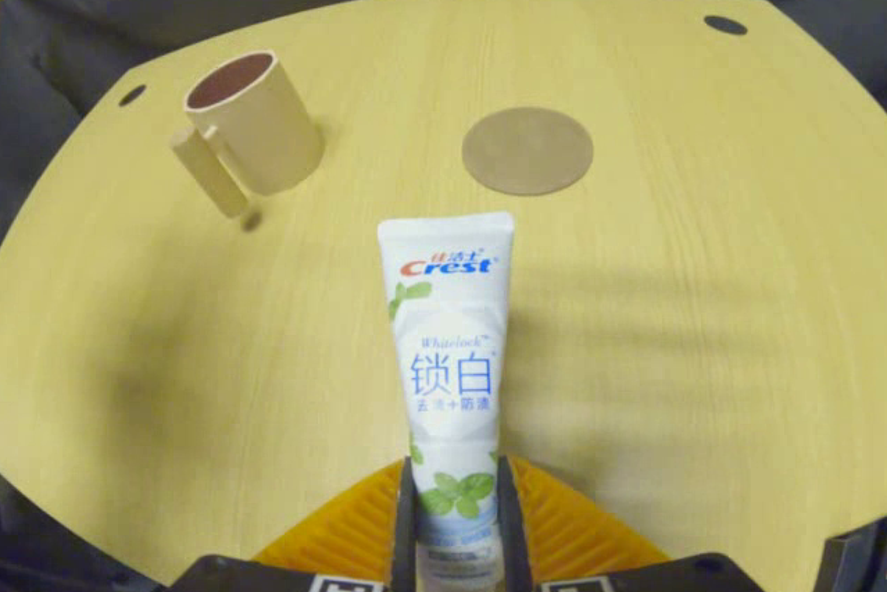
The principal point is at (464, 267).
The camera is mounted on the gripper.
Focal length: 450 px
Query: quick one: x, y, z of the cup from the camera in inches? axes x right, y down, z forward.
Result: (-5.5, -3.5, 10.1)
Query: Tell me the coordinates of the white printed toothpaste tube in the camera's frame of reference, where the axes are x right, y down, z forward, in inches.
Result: (-0.2, -0.2, 4.9)
